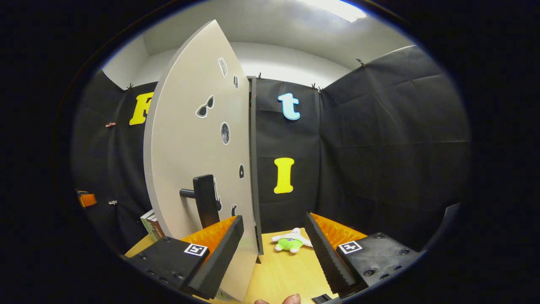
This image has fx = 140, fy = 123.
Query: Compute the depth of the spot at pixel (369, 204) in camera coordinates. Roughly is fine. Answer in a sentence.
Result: From the lens, the spot at pixel (369, 204) is about 59 cm away.
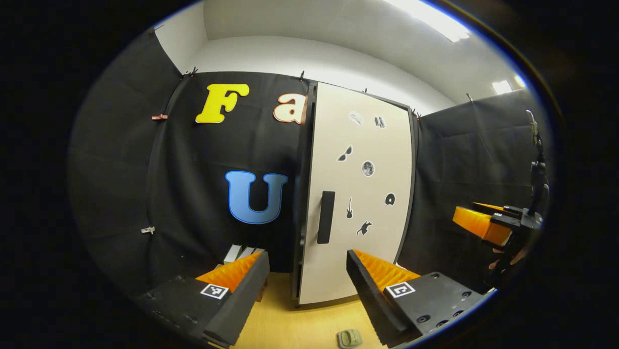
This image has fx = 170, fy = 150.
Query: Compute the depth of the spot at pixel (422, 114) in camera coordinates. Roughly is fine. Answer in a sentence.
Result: From the lens, the spot at pixel (422, 114) is about 109 cm away.
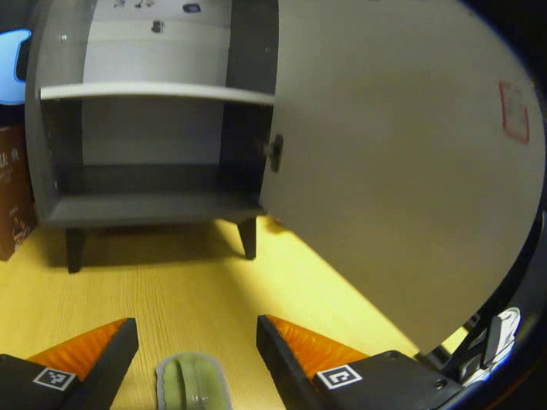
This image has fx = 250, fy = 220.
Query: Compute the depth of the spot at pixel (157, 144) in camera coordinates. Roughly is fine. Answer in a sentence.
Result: From the lens, the spot at pixel (157, 144) is about 53 cm away.
